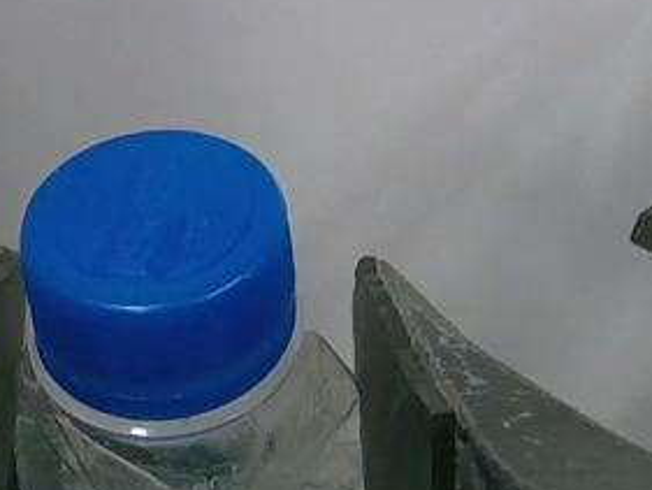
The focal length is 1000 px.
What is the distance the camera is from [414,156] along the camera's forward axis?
0.764 m

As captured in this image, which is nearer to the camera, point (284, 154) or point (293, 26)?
point (293, 26)

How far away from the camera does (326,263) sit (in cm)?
82.6

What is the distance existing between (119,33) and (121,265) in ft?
2.140

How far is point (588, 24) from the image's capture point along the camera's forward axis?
0.696 meters

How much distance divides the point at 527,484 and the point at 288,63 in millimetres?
682

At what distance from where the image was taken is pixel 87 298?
11.9 centimetres

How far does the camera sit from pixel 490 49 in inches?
28.07

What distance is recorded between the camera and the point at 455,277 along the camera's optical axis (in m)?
0.818

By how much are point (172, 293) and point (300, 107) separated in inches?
25.44

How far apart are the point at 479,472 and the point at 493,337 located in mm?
782

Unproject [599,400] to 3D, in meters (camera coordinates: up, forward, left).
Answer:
(-0.127, 0.867, -0.224)

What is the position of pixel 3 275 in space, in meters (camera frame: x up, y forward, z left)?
(-0.004, 0.127, 0.042)

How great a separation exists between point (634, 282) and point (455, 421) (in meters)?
0.750

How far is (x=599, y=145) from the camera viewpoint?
2.439 feet

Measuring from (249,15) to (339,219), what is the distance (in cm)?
18.1

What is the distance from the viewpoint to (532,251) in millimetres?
798

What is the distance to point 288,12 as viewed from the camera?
71.5 centimetres

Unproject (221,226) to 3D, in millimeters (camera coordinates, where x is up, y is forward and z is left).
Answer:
(2, 126, 13)
